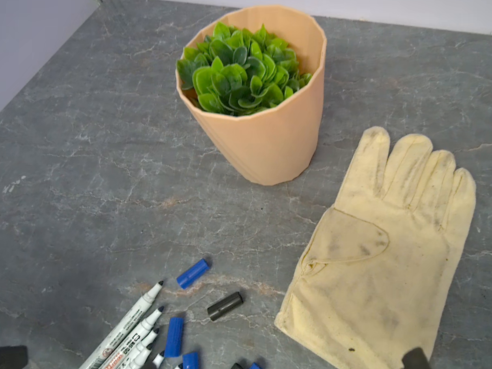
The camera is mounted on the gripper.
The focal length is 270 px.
Operator: What would a ruler say the cream fabric glove is, lengthwise in cm?
Robot: 23.5
